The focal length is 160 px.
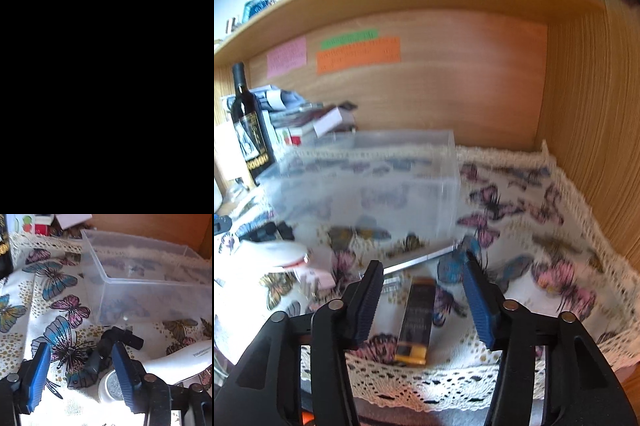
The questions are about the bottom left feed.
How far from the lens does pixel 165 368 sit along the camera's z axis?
0.138m

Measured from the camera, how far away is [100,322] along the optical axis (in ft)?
0.682

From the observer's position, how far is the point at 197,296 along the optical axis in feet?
0.714

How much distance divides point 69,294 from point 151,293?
0.117 m

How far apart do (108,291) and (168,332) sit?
11.7cm

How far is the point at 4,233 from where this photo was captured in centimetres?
19.0

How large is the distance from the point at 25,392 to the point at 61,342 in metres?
0.114

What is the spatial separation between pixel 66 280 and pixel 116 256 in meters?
0.160

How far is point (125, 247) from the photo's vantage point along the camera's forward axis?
1.110 ft

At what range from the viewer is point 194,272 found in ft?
1.358

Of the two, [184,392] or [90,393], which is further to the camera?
[90,393]

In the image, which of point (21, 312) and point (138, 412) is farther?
point (21, 312)

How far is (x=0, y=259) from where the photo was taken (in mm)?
208

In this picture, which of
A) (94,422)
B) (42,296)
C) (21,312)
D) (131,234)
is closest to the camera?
(94,422)

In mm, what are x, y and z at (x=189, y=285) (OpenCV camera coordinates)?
(111, -42, 194)

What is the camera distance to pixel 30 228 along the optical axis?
0.804 feet

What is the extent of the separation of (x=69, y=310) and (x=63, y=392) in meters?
0.110

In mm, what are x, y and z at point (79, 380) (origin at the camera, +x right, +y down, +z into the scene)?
(-24, 61, 154)

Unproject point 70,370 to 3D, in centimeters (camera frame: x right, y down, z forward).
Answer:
(-3.5, 5.2, 15.9)

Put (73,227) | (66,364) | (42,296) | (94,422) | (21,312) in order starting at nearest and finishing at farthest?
(94,422), (66,364), (21,312), (42,296), (73,227)

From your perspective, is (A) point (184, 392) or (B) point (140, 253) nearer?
(A) point (184, 392)

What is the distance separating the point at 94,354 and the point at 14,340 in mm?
88

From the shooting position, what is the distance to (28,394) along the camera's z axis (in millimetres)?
67
